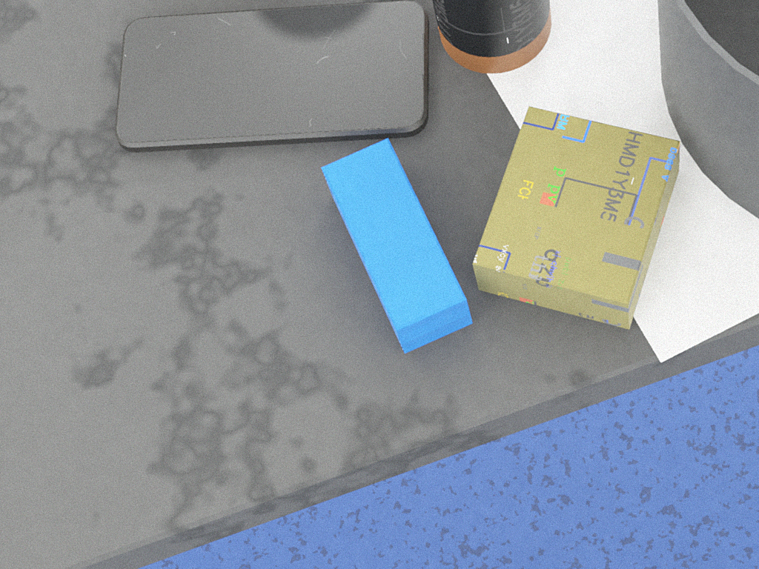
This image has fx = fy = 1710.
Depth-wise, which is further back, the block seen at 397,246 or point 733,473?
Answer: point 733,473
distance camera the phone seen at 274,76
I need it in metres. Just the number.
Answer: 0.807
Give the depth of the box seen at 577,216 relative to the camera. I need it in metres. Just the number.
Answer: 0.731
Please report the distance between the lens and point 196,84. I need it in metres. Just the number.
Answer: 0.812
Q: distance between the box seen at 577,216 and the block seen at 397,246 (metres)? Just the number.
Answer: 0.078
Which one's further back, point 678,13 or point 290,103?
Answer: point 290,103
What is the depth value of point 322,67 (metres)? Just the number.
Answer: 0.806
